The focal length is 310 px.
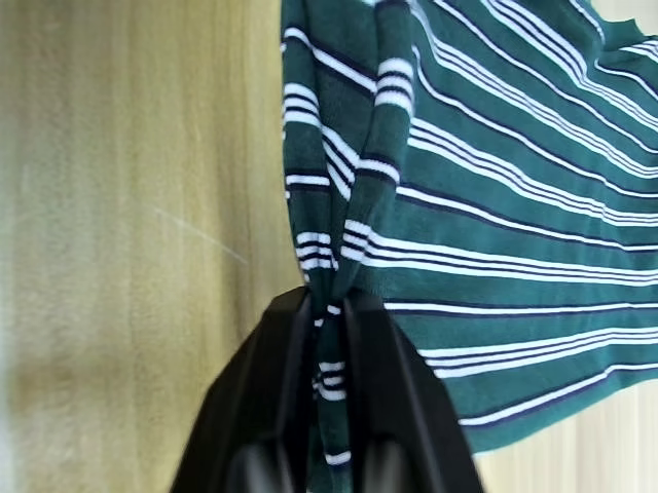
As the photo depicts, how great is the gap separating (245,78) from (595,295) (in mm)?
212

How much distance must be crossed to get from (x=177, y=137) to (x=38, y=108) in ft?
0.10

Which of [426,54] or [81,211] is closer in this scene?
[81,211]

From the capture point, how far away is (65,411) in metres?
0.07

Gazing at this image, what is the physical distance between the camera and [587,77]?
7.32 inches

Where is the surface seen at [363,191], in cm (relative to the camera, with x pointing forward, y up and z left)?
(10.1, 2.4, -1.1)

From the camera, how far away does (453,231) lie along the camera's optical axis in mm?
127

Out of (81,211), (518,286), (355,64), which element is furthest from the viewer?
(518,286)

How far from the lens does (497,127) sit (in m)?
0.14

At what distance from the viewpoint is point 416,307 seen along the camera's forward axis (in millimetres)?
118

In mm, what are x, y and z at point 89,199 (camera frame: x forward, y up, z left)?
(77, 16, 59)

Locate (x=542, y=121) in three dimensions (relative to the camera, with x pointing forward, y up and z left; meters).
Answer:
(0.161, 0.074, -0.110)

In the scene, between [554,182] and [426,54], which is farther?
[554,182]

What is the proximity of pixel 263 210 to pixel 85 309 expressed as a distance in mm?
52

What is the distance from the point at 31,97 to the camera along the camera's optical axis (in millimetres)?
70

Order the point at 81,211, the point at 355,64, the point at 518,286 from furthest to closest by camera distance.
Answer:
the point at 518,286 → the point at 355,64 → the point at 81,211

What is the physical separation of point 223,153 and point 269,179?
0.049 ft

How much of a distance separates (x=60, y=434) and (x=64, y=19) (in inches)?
3.87

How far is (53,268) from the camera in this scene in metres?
0.07

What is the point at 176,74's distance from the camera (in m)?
0.09

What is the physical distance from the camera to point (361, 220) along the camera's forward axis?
100 millimetres

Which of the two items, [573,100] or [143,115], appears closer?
[143,115]
